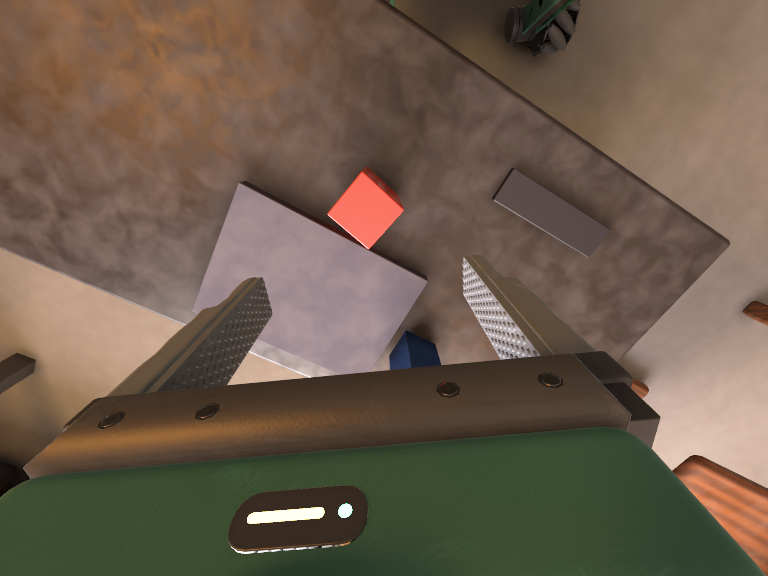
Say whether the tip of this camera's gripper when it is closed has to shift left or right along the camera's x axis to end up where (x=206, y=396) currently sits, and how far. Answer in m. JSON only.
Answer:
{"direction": "left", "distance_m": 0.029}

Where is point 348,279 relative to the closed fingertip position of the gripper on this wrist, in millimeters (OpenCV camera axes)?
(-43, -12, 310)

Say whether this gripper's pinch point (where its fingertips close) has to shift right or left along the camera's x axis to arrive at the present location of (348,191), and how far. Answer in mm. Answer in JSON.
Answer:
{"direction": "left", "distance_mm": 27}

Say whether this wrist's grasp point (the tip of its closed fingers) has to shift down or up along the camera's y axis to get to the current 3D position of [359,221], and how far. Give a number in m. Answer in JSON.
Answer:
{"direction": "up", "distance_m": 0.071}

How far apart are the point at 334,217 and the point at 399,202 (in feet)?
0.26

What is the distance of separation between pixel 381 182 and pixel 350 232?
0.315 ft

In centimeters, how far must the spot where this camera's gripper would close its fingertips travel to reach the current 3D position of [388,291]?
31.9

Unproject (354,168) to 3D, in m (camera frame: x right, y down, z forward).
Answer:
(-0.041, -0.167, 0.459)

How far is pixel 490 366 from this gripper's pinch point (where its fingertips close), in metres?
0.12

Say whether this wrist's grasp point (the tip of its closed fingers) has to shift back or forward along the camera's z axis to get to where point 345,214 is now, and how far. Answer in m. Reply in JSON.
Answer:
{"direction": "forward", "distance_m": 0.170}

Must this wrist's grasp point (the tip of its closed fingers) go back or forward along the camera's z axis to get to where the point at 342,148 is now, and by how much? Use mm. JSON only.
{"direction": "forward", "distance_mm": 264}

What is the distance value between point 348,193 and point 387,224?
53mm

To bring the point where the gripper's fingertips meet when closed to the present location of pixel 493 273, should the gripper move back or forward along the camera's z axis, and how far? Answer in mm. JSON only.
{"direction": "back", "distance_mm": 36}

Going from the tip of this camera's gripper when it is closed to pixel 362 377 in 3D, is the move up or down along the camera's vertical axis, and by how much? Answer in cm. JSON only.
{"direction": "down", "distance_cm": 2.1}

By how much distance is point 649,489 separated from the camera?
0.04m

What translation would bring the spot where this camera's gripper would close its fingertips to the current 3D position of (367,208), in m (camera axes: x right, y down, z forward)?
(-0.007, -0.084, 0.167)

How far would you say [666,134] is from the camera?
83.4 centimetres

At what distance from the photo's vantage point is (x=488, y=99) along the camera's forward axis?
0.43m

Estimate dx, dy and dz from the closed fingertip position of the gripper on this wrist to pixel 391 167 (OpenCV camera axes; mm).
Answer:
(21, -167, 274)

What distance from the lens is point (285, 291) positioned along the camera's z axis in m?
0.50
